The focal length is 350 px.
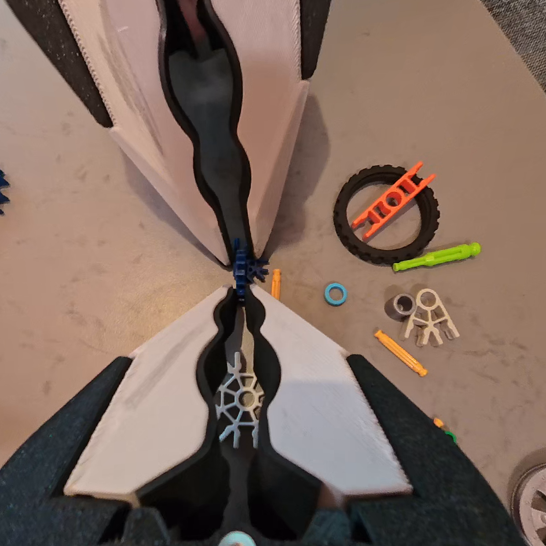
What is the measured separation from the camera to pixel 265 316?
0.368 ft

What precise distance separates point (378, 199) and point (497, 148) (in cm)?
6.9

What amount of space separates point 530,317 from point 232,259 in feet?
0.429

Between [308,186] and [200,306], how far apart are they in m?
0.086

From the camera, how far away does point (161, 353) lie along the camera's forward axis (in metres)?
0.092

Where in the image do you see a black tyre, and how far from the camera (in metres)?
(342,220), 0.162 metres

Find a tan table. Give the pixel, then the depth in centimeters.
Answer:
(78,298), 14.7 centimeters

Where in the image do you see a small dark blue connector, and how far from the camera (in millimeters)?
[247,268], 151 millimeters

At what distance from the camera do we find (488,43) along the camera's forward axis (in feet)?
0.676

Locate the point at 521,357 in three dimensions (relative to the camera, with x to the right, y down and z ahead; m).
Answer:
(0.104, 0.037, 0.155)

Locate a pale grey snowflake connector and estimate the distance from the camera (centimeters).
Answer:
[240, 400], 13.8 centimeters

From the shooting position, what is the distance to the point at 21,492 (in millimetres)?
54

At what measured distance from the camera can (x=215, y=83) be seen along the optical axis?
0.187 metres

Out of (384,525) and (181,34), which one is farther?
(181,34)

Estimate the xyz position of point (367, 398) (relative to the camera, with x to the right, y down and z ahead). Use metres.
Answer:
(0.022, 0.030, 0.081)

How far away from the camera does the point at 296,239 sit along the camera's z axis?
16.4 centimetres

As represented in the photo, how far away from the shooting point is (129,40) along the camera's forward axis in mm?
106

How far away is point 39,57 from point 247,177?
138mm

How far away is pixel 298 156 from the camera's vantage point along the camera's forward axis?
17.8 centimetres

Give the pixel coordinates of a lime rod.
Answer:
(436, 256)
